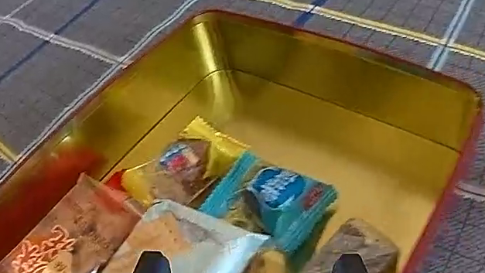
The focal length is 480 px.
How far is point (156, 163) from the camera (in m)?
0.23
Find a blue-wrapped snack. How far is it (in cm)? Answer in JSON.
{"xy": [269, 199], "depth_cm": 20.4}
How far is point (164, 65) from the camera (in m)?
0.27
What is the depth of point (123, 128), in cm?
26.7
